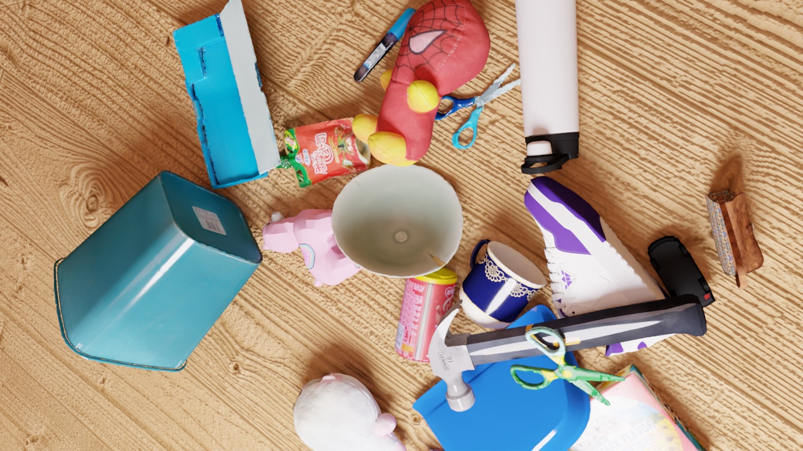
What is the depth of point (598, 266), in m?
0.646
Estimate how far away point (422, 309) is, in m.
0.743
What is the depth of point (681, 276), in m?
0.657
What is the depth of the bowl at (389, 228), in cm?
76.7
